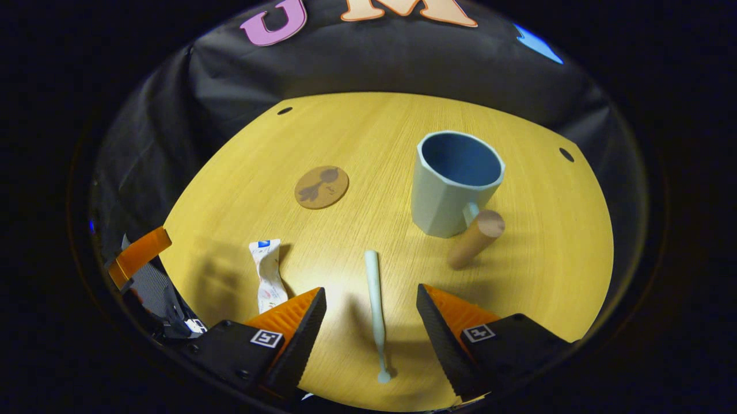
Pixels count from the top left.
Question: Next: the spot at pixel [410, 178] or the spot at pixel [414, 268], which is closer to the camera? Tell me briefly.
Answer: The spot at pixel [414, 268] sits closer.

Question: I'm wondering how far the spot at pixel [405, 91] is from the spot at pixel [414, 268]. (in cm) Tell me briefly.
Answer: Estimated: 54.4 cm.

Question: whats closer to the camera the spot at pixel [405, 160] or the spot at pixel [506, 236]
Tell me briefly.
Answer: The closer one is the spot at pixel [506, 236].

Question: How far apart are the spot at pixel [375, 232] and the spot at pixel [221, 261] in real space, point to point in cm? Tell me briefly.
Answer: Just about 24.9 cm.

Question: If I'm looking through this camera, how far away is the spot at pixel [405, 91] in cm? Tell me briefly.
Answer: 43.6 cm.

Question: depth from camera for the spot at pixel [375, 232]
(in cm) Tell me briefly.
Answer: The depth is 21.3 cm.

Question: I want to know how far the spot at pixel [221, 261] is from the camera. (in cm) Tell me briefly.
Answer: The spot at pixel [221, 261] sits about 21.3 cm away.

